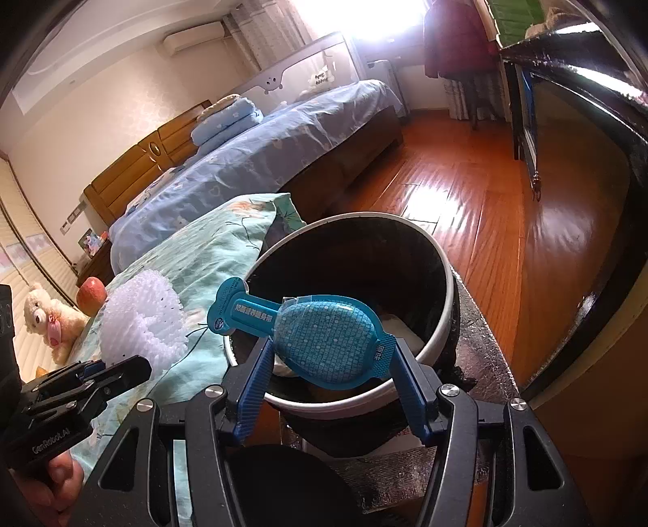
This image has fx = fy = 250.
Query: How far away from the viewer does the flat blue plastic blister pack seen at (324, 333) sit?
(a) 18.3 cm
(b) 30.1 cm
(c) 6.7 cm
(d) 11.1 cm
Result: (d)
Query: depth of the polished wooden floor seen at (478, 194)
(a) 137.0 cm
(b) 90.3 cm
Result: (b)
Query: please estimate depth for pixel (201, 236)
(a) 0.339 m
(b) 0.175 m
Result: (a)
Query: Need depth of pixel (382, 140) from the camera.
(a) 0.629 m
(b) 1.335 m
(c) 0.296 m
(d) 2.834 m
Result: (b)
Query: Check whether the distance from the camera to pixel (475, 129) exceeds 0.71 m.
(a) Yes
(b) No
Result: (a)
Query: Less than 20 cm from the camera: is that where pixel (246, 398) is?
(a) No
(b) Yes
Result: (b)
